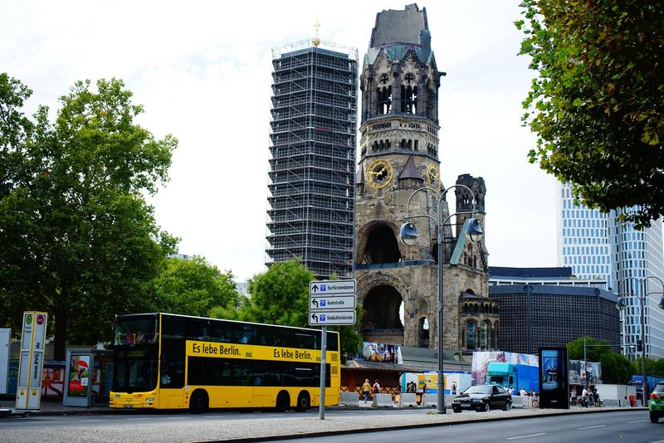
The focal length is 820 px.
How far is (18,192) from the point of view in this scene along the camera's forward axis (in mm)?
37594

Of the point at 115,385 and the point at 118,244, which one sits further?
the point at 118,244

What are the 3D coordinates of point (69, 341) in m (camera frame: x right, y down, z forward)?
(-15.37, 7.02, 47.94)

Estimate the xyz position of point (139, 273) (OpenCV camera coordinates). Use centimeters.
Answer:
(-950, 255, 4034)

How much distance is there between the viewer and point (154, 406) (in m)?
29.5

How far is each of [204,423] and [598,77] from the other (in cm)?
1390

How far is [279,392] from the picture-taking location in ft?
114

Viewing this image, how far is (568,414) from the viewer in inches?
1501

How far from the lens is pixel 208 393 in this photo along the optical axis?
31.6m

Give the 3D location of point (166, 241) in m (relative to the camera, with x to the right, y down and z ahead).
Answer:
(-8.81, 1.08, 43.59)

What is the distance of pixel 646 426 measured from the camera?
93.9ft

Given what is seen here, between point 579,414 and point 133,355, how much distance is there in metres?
22.0

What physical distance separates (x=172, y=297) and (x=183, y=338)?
11460 millimetres

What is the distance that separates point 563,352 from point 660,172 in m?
28.0

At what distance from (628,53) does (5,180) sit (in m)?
32.4

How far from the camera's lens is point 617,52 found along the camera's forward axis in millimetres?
14812

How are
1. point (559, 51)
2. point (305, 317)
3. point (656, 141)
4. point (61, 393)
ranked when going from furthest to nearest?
point (305, 317), point (61, 393), point (559, 51), point (656, 141)

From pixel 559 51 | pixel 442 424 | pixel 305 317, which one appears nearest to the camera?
pixel 559 51

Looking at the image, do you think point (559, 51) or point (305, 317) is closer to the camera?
point (559, 51)

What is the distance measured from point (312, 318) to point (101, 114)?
23.2 metres

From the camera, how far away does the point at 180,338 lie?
3045 cm

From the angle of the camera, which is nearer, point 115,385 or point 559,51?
point 559,51

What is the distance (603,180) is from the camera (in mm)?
20547
